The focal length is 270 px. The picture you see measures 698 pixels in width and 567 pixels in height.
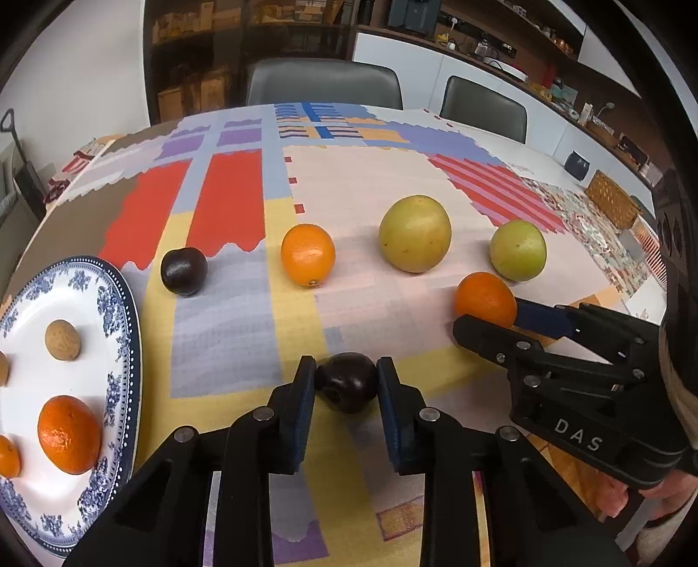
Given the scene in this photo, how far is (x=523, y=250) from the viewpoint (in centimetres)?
16.3

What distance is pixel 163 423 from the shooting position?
9.8 centimetres

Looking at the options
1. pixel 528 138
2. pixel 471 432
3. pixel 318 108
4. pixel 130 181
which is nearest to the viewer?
pixel 471 432

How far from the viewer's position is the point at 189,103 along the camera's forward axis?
31.47 inches

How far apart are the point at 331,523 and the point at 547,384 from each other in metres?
0.104

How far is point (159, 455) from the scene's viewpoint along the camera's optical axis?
53 millimetres

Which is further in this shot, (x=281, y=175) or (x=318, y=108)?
(x=318, y=108)

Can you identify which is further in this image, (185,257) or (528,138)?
(528,138)

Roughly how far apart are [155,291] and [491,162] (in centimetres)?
50.5

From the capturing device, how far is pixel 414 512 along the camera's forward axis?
91 millimetres

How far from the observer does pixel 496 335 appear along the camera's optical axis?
116mm

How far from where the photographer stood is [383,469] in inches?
4.08

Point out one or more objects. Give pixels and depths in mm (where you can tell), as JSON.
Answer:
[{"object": "dark plum", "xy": [347, 382], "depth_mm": 107}, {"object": "dark pot", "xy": [577, 165]}, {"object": "colourful patchwork cloth", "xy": [244, 314], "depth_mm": 143}, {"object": "yellow-green fruit", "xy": [415, 233], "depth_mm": 150}, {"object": "green apple", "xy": [518, 250], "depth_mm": 164}, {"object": "blue-and-white plate", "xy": [120, 305], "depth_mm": 117}]

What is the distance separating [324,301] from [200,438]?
0.342 ft

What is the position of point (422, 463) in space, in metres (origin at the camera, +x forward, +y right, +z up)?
(0.066, 0.023, -0.049)

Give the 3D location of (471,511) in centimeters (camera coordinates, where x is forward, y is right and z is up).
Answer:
(3.9, 2.7, -4.7)

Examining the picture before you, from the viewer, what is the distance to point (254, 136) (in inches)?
11.84

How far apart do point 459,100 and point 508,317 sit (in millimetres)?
863
